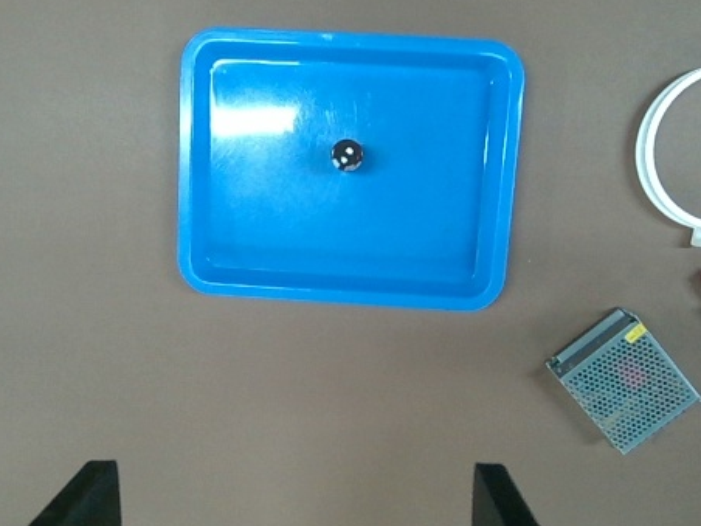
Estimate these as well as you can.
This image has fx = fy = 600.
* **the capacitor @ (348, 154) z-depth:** 570 mm
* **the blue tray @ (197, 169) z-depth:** 610 mm
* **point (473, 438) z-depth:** 667 mm
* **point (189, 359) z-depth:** 656 mm
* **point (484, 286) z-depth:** 612 mm
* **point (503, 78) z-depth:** 586 mm
